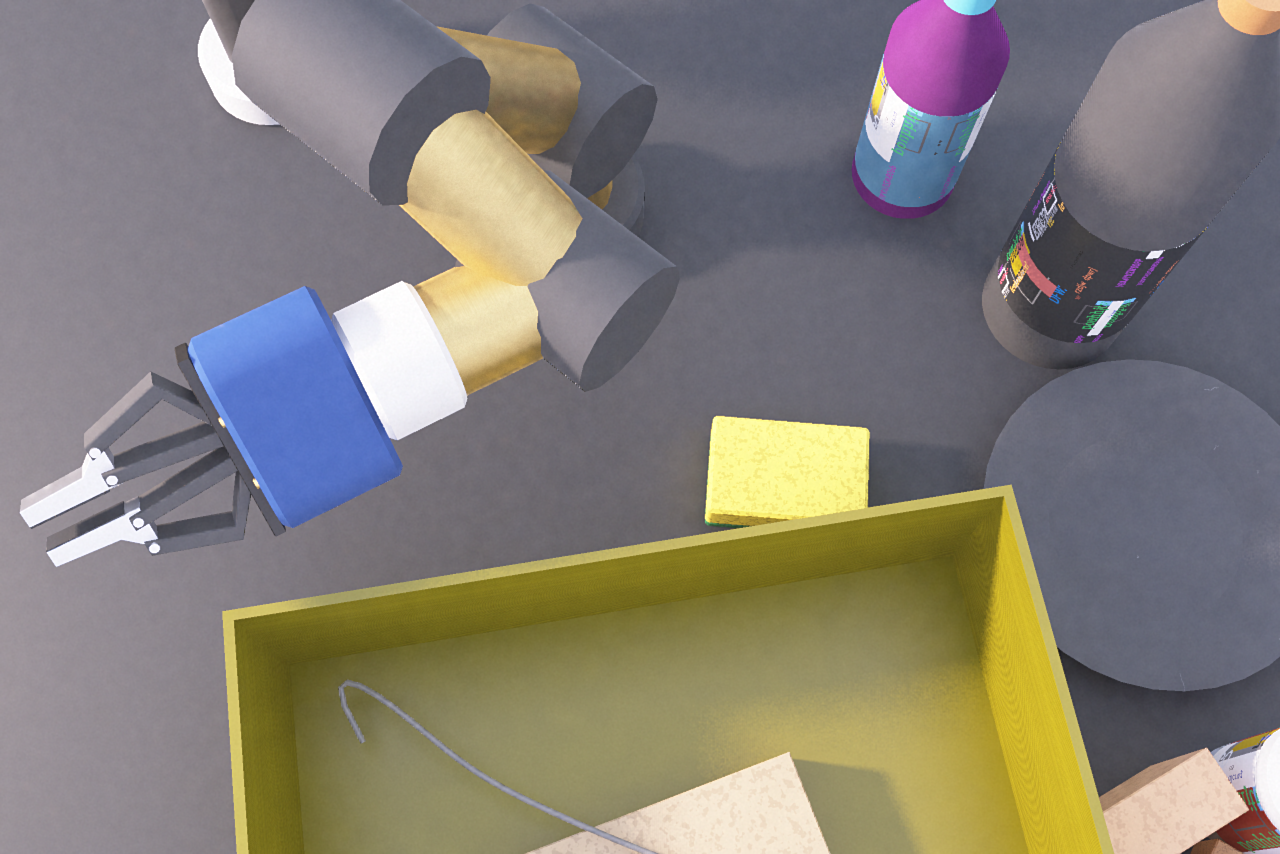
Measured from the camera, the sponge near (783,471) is 784 millimetres away.
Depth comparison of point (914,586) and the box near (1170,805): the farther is point (914,586).
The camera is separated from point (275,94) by 568 millimetres.
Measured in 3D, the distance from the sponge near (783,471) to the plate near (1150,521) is 223 millimetres.
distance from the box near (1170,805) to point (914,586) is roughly 183 millimetres
